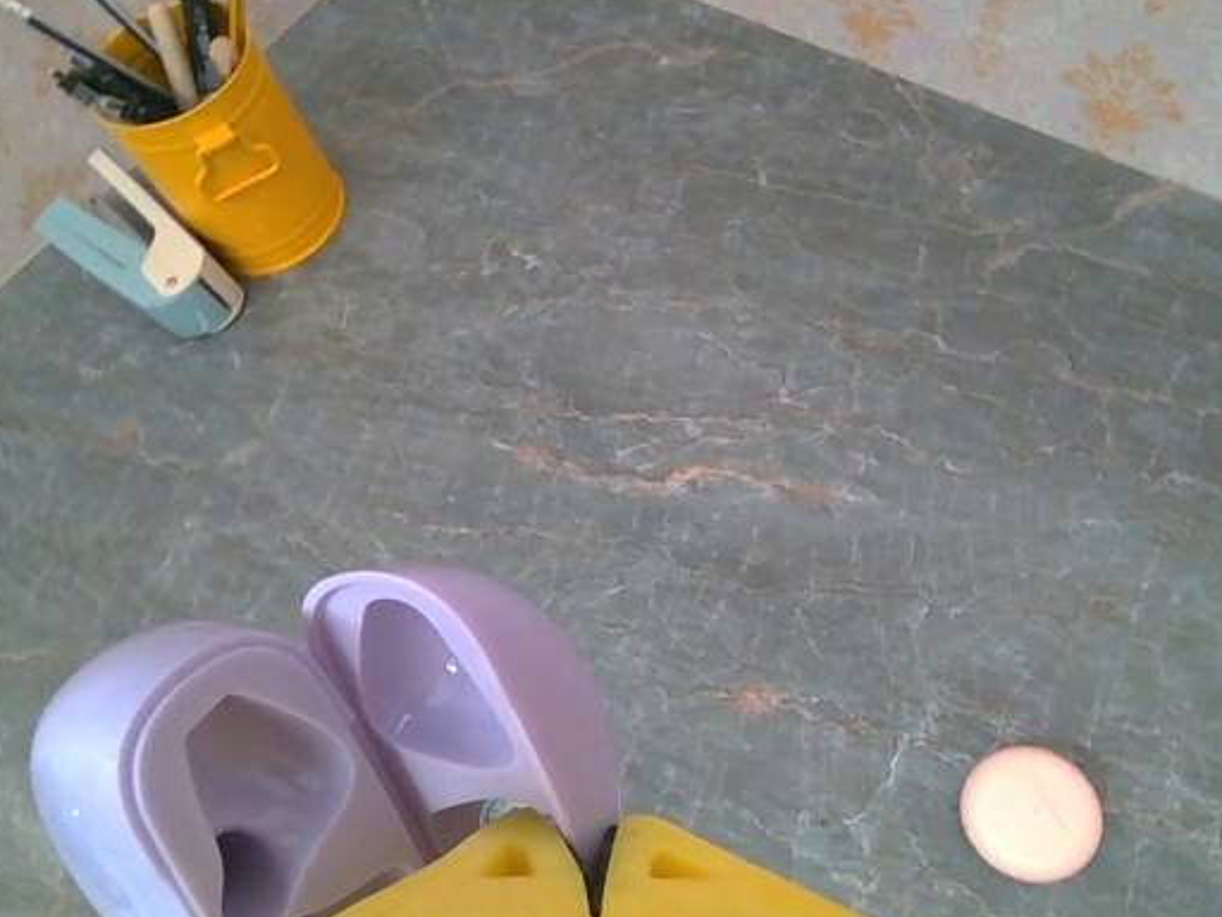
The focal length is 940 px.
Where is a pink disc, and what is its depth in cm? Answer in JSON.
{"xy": [1032, 813], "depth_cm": 34.5}
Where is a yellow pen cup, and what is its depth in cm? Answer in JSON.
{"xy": [249, 130], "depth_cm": 47.8}
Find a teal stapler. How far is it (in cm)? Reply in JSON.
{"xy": [144, 249], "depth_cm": 53.5}
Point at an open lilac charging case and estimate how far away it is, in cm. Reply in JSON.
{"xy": [249, 808], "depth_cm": 8.2}
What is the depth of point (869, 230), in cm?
49.3
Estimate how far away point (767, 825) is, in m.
0.38
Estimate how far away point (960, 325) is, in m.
0.46
